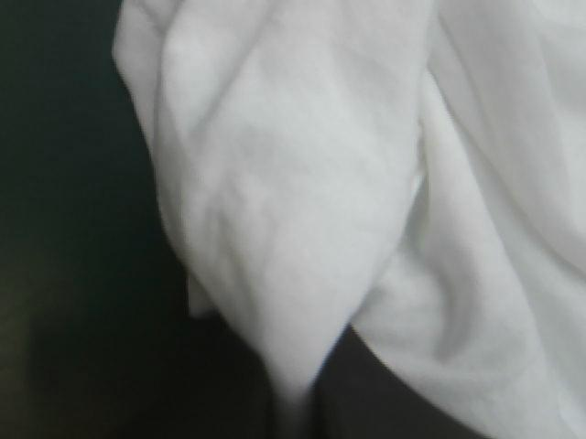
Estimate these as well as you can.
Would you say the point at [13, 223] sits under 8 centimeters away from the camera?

No

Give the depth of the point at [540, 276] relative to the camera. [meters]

0.147 meters

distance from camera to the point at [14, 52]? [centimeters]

11.3 centimeters

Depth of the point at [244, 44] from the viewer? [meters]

0.129 meters

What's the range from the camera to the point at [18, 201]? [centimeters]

11.3 centimeters

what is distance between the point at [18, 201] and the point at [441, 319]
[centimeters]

11.9 centimeters

